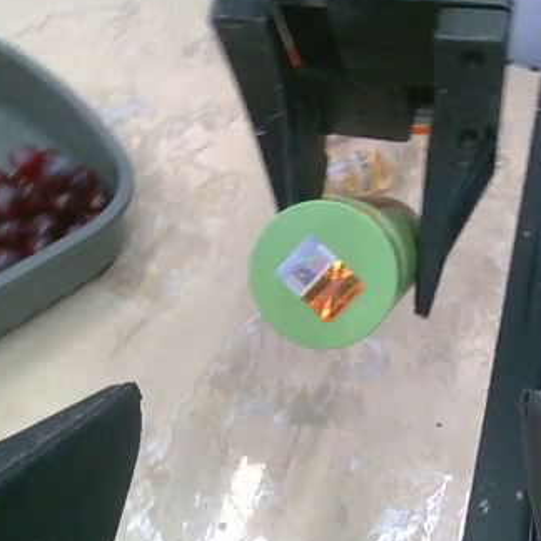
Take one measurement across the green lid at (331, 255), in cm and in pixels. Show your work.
Actual size ≈ 4.8 cm
Endpoints: (331, 201), (331, 348)
Size in the image = 348 - 201 = 147 px
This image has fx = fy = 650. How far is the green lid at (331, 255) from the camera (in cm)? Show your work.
Depth = focal length · actual size / size in the image = 650 · 4.8 / 147 = 21.2 cm
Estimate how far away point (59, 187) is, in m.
0.413
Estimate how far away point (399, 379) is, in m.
0.422
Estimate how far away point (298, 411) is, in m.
0.401
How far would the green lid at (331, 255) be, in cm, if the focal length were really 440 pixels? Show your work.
Depth = focal length · actual size / size in the image = 440 · 4.8 / 147 = 14.4 cm
